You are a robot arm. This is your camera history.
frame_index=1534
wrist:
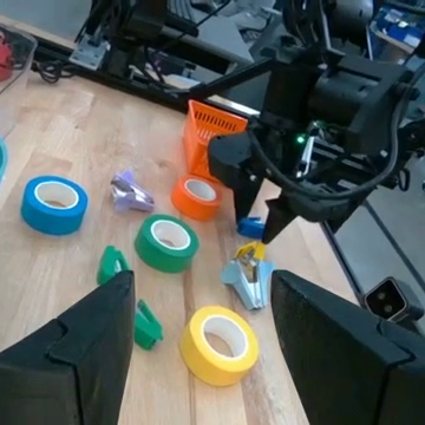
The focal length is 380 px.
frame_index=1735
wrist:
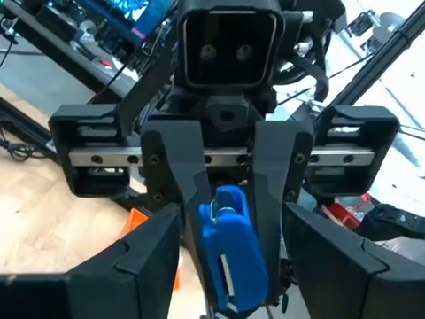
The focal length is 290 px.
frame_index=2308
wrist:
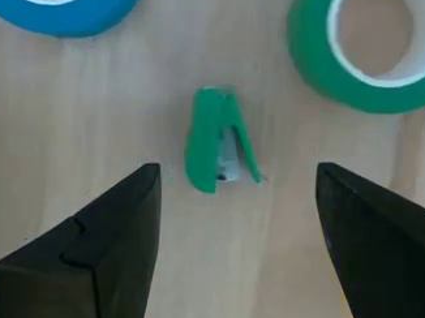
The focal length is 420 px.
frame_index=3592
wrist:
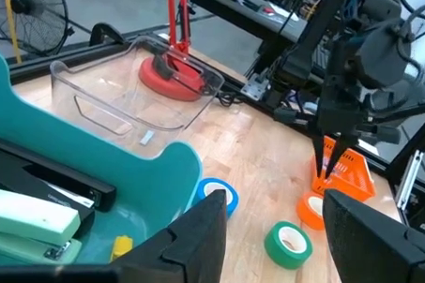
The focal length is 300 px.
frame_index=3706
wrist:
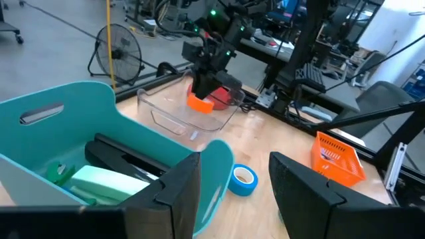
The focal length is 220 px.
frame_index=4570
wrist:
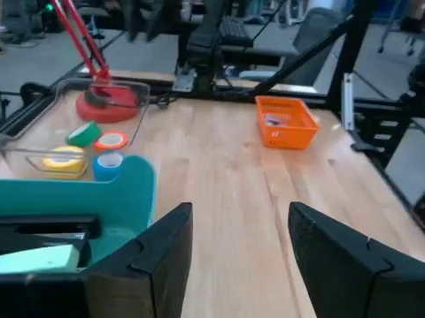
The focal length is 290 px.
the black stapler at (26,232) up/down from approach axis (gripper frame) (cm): 14.2 down
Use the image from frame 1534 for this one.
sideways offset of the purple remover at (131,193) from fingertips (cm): 5.0 to the left
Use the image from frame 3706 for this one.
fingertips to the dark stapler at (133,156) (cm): 28.6
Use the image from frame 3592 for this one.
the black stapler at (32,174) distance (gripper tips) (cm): 31.3
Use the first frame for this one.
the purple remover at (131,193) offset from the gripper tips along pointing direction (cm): 31.8
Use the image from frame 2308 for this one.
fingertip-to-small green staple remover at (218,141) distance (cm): 4.5
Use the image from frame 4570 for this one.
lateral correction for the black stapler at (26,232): left
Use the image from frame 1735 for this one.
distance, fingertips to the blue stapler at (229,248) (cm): 2.6
